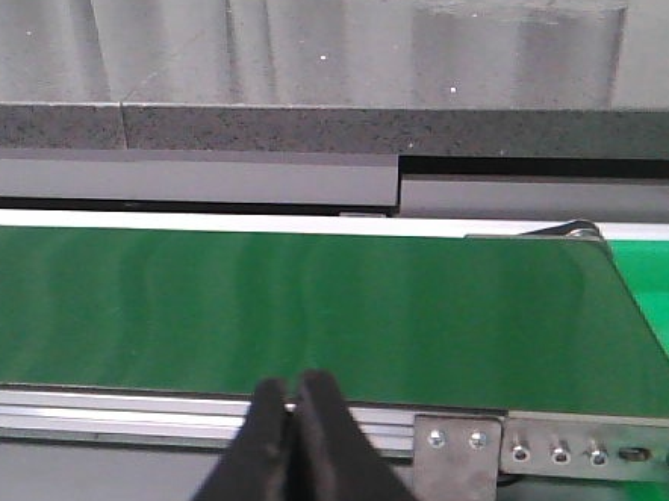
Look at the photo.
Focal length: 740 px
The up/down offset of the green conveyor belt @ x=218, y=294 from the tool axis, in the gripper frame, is 9.0 centimetres down.
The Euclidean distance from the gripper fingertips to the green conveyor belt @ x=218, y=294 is 25.8 centimetres.
